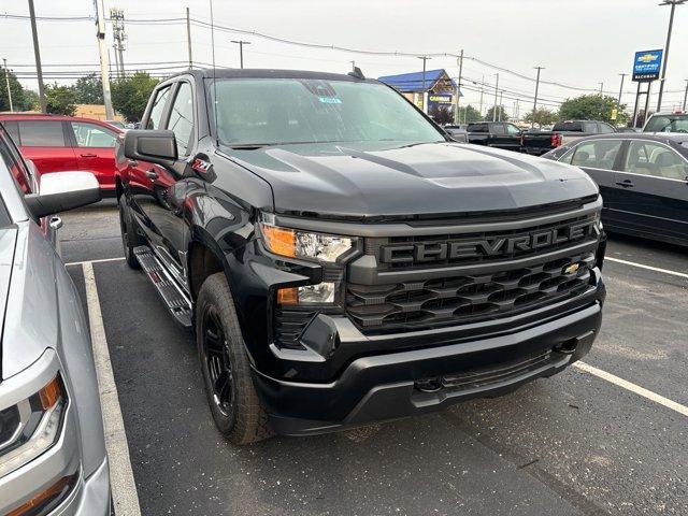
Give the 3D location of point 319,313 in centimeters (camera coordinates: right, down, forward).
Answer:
(-9, 22, 210)

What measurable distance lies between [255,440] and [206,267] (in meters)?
0.97

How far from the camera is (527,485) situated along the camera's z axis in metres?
2.47

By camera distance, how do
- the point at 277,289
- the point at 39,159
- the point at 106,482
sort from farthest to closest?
the point at 39,159 → the point at 277,289 → the point at 106,482

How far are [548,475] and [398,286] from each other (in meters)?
1.26

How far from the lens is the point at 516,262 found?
2326mm

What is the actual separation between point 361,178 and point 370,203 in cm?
22

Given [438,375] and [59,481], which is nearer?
[59,481]

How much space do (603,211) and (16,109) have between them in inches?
3364

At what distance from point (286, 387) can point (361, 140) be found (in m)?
1.80

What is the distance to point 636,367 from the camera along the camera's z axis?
3.76 meters

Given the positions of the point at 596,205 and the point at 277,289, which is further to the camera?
the point at 596,205

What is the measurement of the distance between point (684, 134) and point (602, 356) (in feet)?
16.4

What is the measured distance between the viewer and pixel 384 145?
3.21 metres

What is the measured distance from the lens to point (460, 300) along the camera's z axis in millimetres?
2264

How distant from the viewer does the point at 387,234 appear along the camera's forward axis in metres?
2.06

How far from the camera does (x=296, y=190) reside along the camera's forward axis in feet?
7.07

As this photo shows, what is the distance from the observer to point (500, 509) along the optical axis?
2328 mm

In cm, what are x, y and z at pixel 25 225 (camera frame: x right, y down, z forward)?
(-129, -13, 218)

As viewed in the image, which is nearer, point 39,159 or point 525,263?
point 525,263

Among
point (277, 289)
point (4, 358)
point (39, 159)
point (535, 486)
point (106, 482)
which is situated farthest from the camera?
point (39, 159)

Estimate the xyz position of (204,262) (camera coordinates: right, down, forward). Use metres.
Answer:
(-0.77, 0.03, 2.97)

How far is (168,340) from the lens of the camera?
13.5 feet
